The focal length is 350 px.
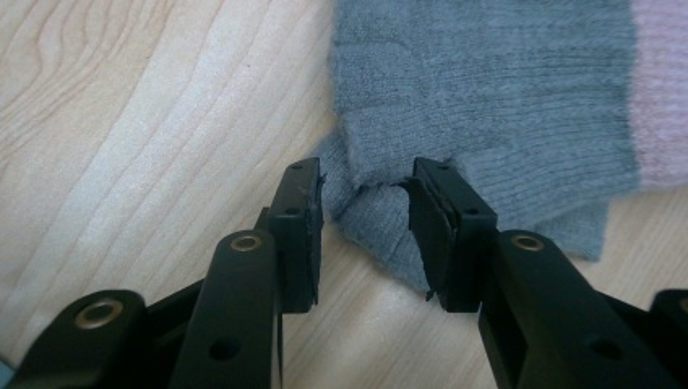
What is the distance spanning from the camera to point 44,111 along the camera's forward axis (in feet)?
0.406

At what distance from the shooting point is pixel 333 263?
12.8 cm

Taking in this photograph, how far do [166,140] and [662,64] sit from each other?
0.174 m

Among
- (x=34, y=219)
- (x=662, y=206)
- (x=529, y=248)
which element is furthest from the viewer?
(x=662, y=206)

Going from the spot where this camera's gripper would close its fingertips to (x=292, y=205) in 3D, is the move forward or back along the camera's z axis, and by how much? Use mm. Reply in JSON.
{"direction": "back", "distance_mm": 30}

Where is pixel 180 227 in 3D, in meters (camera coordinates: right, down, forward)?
(-0.057, 0.012, 0.123)

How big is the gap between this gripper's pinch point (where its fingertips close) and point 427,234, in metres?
0.024

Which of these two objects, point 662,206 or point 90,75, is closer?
point 90,75

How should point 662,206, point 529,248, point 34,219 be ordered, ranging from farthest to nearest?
point 662,206 > point 34,219 > point 529,248

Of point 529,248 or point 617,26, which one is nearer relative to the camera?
point 529,248

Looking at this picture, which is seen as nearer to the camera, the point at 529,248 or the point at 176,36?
the point at 529,248

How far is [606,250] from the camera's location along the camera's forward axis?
141 millimetres

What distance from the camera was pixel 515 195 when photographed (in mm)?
109

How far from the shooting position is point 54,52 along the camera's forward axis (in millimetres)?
127

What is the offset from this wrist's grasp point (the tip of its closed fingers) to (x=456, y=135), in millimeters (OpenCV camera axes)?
(27, -21, 4)

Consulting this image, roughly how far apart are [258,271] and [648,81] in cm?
14.0

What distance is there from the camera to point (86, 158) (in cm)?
12.3

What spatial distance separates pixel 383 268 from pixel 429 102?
0.061 m

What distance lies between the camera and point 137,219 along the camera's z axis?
0.400 ft

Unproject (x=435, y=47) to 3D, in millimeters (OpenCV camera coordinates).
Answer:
(33, -53, 126)

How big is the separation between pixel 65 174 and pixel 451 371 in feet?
0.504

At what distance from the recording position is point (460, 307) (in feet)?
0.277

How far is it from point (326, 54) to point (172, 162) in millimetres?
71

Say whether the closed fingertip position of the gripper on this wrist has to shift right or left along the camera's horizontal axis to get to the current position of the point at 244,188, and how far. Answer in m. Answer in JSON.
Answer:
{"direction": "left", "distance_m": 0.046}

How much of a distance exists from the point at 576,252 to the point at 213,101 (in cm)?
14.9

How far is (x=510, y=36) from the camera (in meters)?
0.126

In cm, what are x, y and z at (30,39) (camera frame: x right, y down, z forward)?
(-11.4, -5.6, 12.7)
